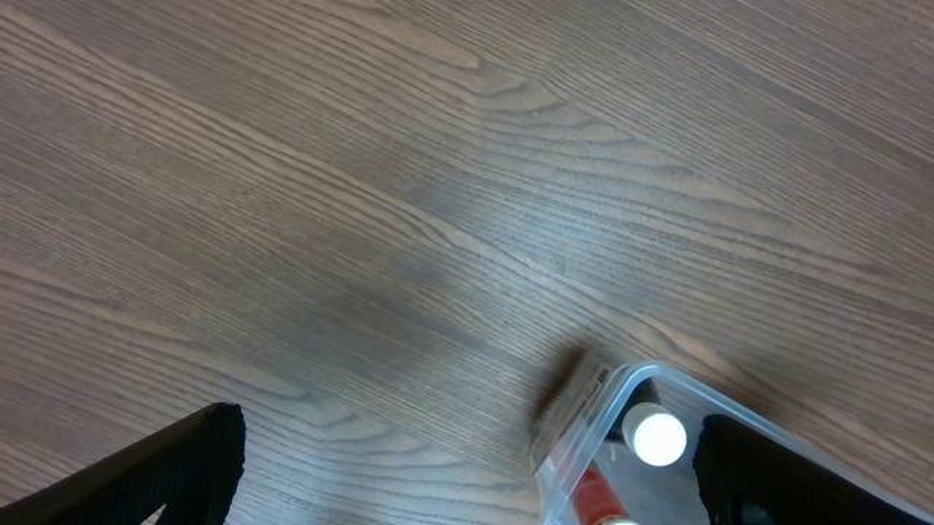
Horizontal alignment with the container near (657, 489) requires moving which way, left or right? right
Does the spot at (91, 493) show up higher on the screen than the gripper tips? no
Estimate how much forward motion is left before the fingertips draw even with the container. 7.6 in
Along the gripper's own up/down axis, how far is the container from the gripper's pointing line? down 10.2 in
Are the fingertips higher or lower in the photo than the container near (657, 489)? higher
